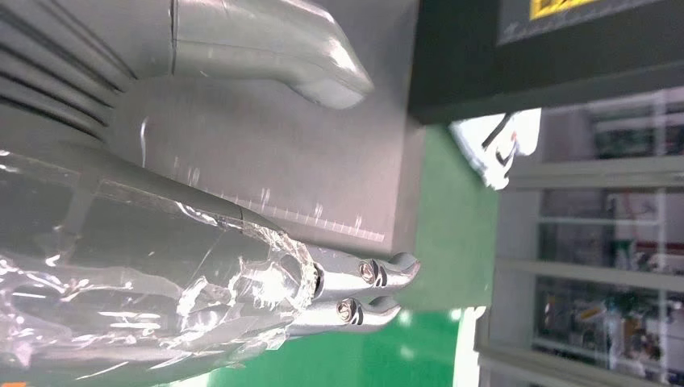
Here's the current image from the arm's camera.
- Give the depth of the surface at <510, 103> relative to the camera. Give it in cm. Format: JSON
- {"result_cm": 27.7}
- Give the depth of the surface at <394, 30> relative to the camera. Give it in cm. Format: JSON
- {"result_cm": 29.7}
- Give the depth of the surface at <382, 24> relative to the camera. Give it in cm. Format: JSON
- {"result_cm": 28.6}
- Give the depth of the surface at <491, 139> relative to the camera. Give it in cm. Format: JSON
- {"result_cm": 44.4}
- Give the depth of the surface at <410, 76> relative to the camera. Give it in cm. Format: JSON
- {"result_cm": 31.9}
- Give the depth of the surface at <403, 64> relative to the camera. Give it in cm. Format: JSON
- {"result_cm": 31.2}
